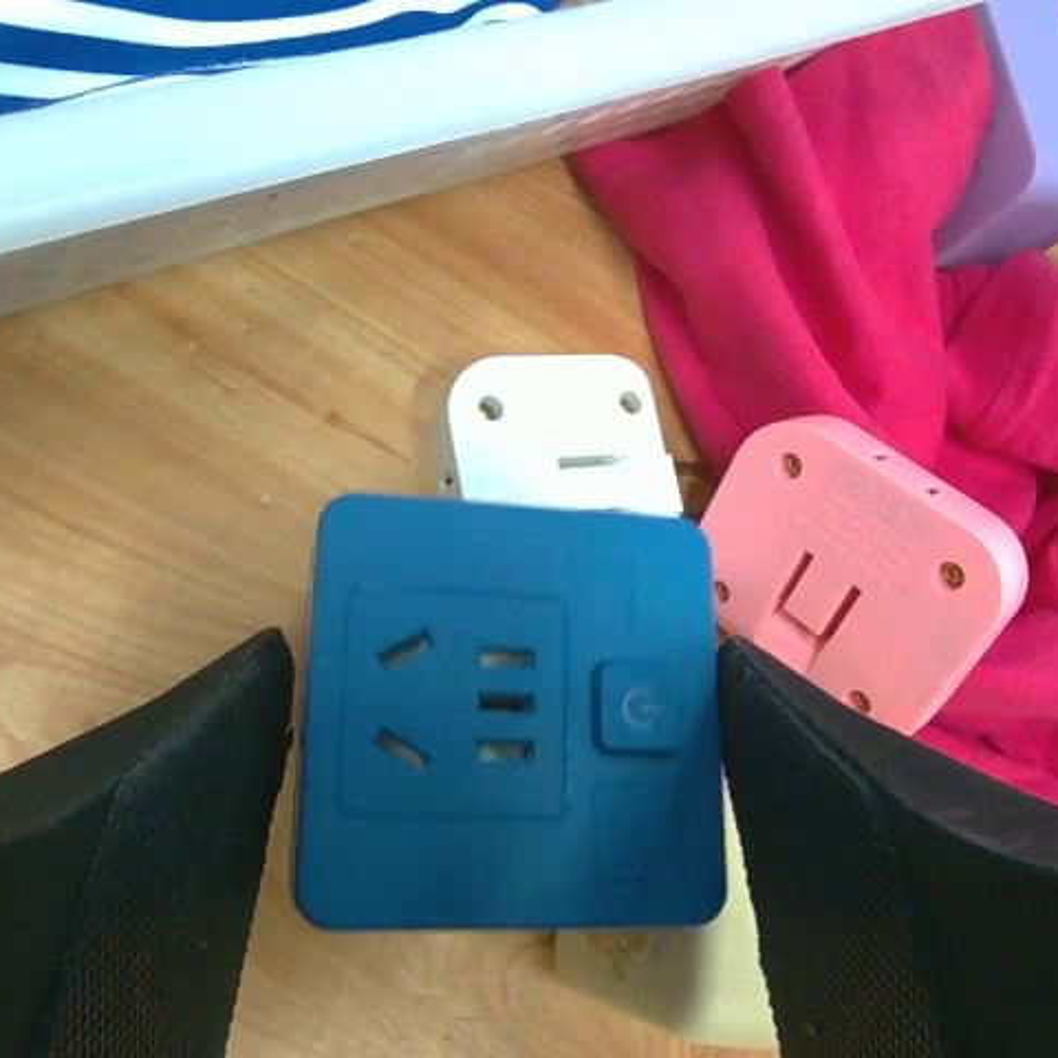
> Suppose a light puff of air blows the pink adapter at pixel (869, 563) slightly toward the camera's right. Do the pink adapter at pixel (869, 563) and the white adapter at pixel (549, 435) end up further apart or closer together?
A) further apart
B) closer together
A
> If arms enter from the left and right edges of the photo and the nearer arm always does the grasp, should the right arm take the pink adapter at pixel (869, 563)?
A) yes
B) no
A
> With pixel rows counted downward from the top edge, which has the smaller row number, the blue plug adapter at pixel (512, 770) or the pink adapter at pixel (869, 563)?
A) the blue plug adapter
B) the pink adapter
B
> If the photo were flipped upside down, which of the blue plug adapter at pixel (512, 770) or the pink adapter at pixel (869, 563) would end up nearer the top edge?
A) the pink adapter
B) the blue plug adapter
B
